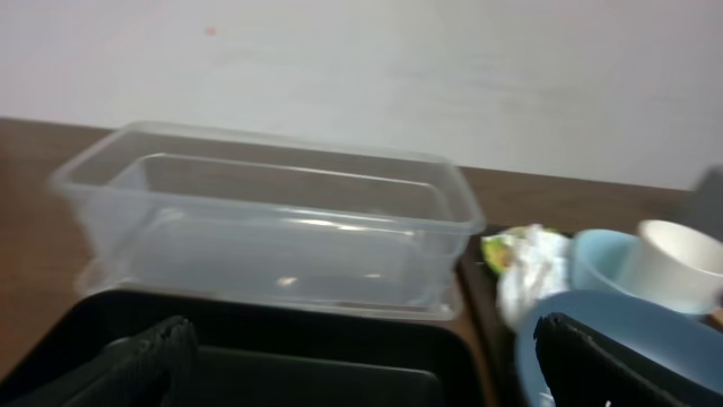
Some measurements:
Pushing it away from the image centre, which direction does the white cup go: left or right? right
To drag the white cup toward the middle of the image, which side of it do you hold, left or right? left
